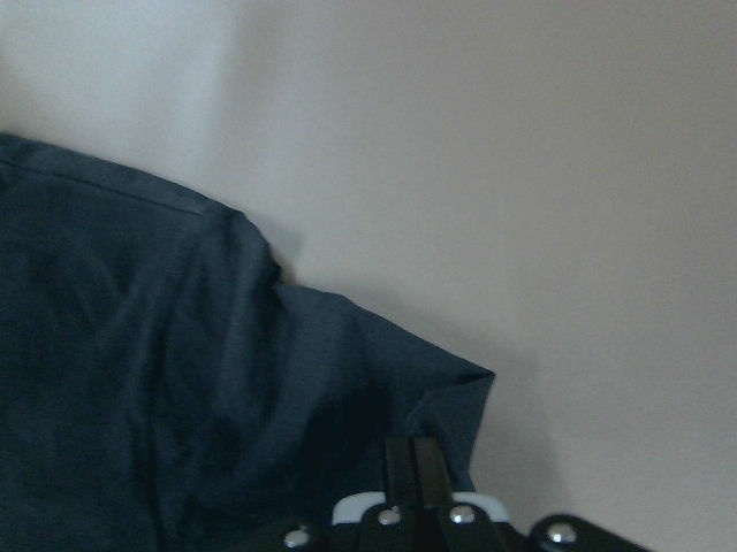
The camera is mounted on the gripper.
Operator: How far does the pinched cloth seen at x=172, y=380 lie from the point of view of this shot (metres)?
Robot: 0.274 metres.
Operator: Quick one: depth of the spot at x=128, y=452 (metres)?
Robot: Somewhere near 0.263 metres.
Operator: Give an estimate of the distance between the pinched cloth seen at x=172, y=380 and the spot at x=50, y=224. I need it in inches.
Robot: Looks like 5.4 inches.
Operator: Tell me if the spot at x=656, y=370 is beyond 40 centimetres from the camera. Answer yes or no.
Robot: no
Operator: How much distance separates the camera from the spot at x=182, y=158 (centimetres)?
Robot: I'd say 33.1 centimetres.
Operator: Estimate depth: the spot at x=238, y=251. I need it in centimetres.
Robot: Looks like 29.6 centimetres.
